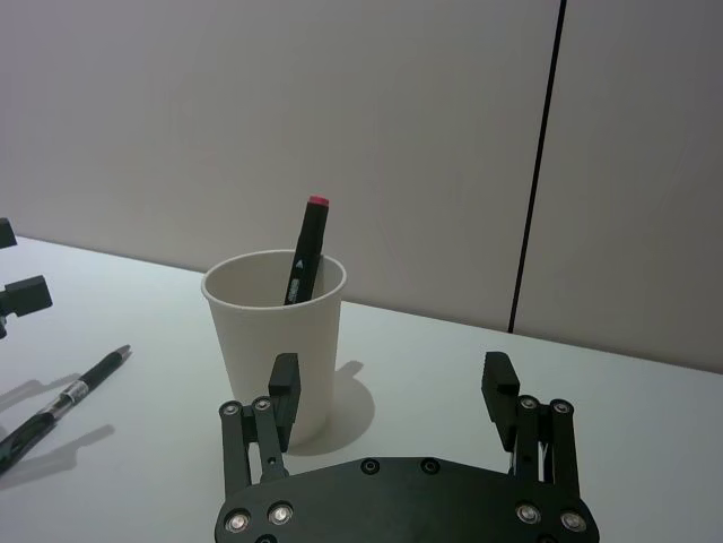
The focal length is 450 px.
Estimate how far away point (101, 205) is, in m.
0.578
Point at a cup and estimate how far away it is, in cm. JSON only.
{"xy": [244, 287], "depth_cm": 30.4}
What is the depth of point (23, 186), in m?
0.618
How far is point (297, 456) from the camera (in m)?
0.287
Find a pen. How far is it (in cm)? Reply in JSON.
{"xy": [94, 379], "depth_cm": 34.4}
